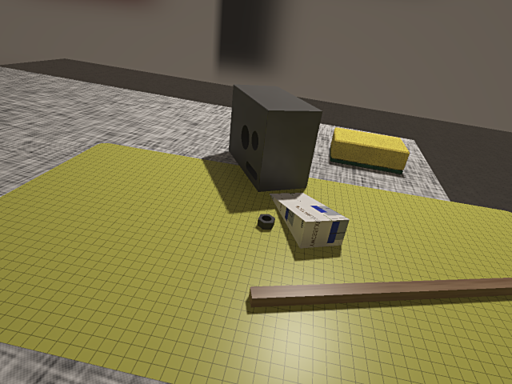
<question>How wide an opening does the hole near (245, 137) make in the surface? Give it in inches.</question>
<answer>about 1.3 inches</answer>
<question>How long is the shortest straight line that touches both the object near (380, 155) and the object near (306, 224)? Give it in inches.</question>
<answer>about 5.1 inches</answer>
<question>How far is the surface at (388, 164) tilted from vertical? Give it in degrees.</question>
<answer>about 2°</answer>
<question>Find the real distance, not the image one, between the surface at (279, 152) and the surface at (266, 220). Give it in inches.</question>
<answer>about 3.5 inches</answer>
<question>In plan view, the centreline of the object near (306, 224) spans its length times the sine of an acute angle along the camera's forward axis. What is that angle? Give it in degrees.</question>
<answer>about 76°</answer>
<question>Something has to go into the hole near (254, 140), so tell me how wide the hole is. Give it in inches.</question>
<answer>about 0.9 inches</answer>
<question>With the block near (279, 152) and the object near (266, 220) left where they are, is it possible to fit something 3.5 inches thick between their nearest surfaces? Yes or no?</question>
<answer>no</answer>
